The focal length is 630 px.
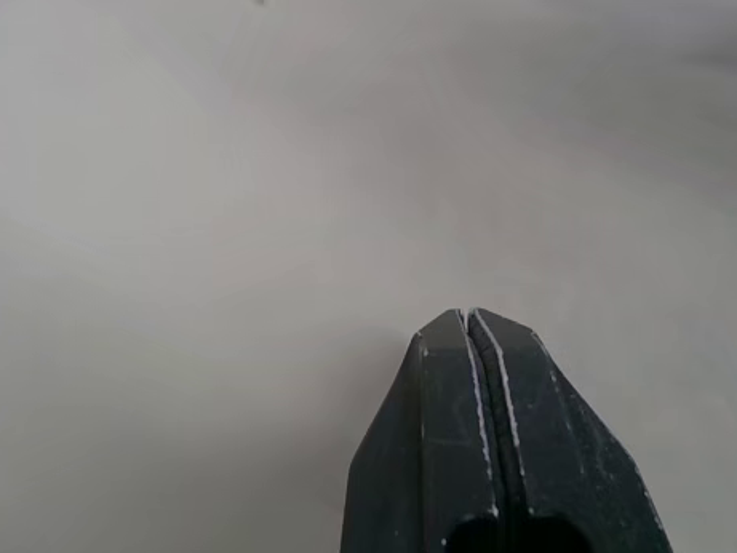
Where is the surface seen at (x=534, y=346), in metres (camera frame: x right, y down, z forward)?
(0.020, 0.008, 0.075)

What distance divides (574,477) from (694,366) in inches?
3.10

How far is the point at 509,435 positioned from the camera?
0.063m

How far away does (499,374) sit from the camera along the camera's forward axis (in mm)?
70

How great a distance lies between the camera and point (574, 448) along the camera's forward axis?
0.062 meters

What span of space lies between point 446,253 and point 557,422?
8.0 cm

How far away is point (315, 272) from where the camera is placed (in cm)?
13.9

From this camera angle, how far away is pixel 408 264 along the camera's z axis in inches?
5.50

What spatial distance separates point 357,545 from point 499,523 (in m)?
0.013

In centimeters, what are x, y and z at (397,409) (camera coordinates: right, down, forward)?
(0.3, 1.5, 7.1)

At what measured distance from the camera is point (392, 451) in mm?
66

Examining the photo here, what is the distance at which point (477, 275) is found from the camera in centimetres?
13.7

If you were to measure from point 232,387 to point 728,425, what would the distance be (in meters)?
0.095

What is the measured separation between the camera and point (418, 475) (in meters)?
0.062

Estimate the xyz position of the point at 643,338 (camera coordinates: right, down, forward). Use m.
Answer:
(0.057, 0.013, 0.127)

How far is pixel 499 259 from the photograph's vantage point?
14.0cm
